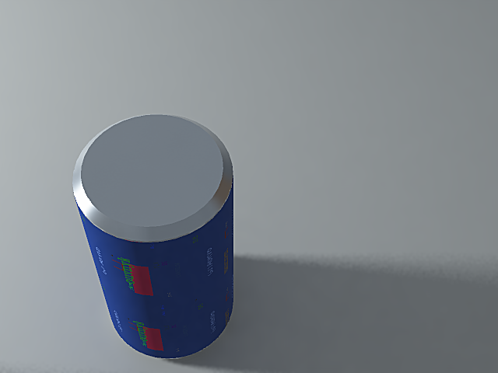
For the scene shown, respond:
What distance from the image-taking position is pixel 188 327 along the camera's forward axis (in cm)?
35.4

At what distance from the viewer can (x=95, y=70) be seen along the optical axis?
505 mm

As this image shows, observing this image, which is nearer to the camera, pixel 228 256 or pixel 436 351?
pixel 228 256

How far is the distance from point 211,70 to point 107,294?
210 mm

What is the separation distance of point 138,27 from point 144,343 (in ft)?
0.833

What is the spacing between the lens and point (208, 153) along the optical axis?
12.10 inches

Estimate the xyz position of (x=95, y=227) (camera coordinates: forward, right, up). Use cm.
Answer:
(29.2, -6.1, -1.6)

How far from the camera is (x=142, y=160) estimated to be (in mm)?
305

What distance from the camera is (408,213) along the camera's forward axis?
1.441ft

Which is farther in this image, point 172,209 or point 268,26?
point 268,26

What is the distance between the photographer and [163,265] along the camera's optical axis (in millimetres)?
302

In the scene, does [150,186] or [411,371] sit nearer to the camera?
[150,186]

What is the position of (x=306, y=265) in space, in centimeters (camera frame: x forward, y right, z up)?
(41.7, 3.3, -4.5)

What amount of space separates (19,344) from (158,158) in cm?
14.9

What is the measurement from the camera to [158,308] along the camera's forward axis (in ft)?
1.091

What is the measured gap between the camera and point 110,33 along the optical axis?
52.7 centimetres

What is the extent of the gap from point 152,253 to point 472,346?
0.630ft
